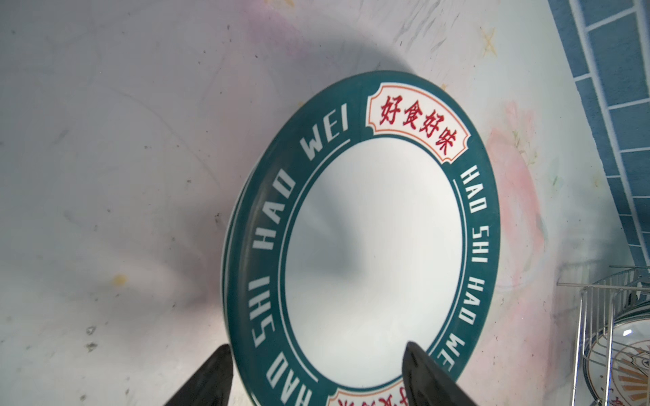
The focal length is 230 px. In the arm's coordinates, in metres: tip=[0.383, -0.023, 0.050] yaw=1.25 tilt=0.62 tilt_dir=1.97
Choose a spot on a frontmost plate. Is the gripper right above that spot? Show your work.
Frontmost plate: at (362, 263)
Where the gripper would land: (297, 333)
Gap right in the picture ≈ 0.047 m
Gap up in the picture ≈ 0.024 m
Picture right, in the arm's axes = (cos(yaw), sin(yaw)) = (cos(1.25), sin(1.25)) = (0.315, 0.949)
Picture up, in the arm's axes = (-sin(yaw), cos(yaw)) = (-0.949, 0.315)
Move = gap right · picture right + gap up · picture up = 0.047 · (0.315, 0.949) + 0.024 · (-0.949, 0.315) = (-0.008, 0.052) m
New position = tip + move = (0.383, -0.023) + (-0.008, 0.052) = (0.375, 0.029) m
Distance to move = √((-0.008)² + 0.052²) = 0.053 m
Lined up (within 0.02 m)? 0.053 ≥ 0.02, so no
